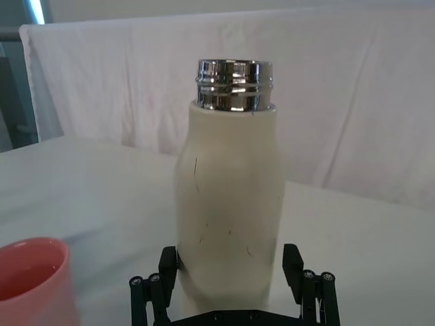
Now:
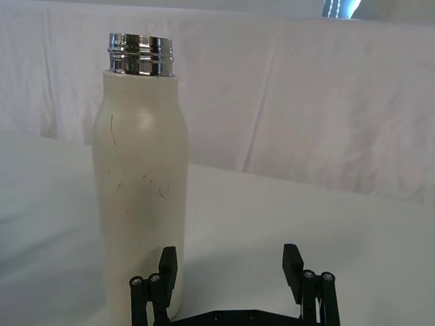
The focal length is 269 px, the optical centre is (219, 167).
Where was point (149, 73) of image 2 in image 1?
[243, 109]
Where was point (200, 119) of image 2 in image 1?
[276, 127]
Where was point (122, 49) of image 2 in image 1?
[212, 80]
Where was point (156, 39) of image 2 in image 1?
[255, 66]
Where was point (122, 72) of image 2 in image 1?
[210, 107]
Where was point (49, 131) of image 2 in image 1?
[128, 139]
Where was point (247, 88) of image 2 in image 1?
[331, 93]
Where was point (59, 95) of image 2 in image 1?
[138, 105]
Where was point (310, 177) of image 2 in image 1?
[409, 196]
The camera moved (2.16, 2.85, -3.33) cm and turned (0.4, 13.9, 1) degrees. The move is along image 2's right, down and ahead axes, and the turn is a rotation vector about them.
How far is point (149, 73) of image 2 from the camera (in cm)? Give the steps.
Match in image 1: (243, 109)
Lens distortion: small
Corrected for the turn = (243, 109) rotated by (-0.4, -13.9, -1) degrees = (176, 111)
Shift in y = 111 - 73 = 38 px
Pixels from centre = 111 - 167 = -56 px
Depth = (focal length * move down - pixels from centre * move ahead) / shift = (269 * 2.85 - (-56) * (-3.33)) / 38 = (766.65 - 186.48) / 38 = 580.17 / 38 = 15.3 cm
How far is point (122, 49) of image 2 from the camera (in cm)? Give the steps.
Match in image 1: (212, 80)
Lens distortion: small
Corrected for the turn = (212, 80) rotated by (-0.4, -13.9, -1) degrees = (143, 80)
Shift in y = 80 - 49 = 31 px
Pixels from centre = 80 - 167 = -87 px
Depth = (focal length * move down - pixels from centre * move ahead) / shift = (269 * 2.85 - (-87) * (-3.33)) / 31 = (766.65 - 289.71) / 31 = 476.94 / 31 = 15.4 cm
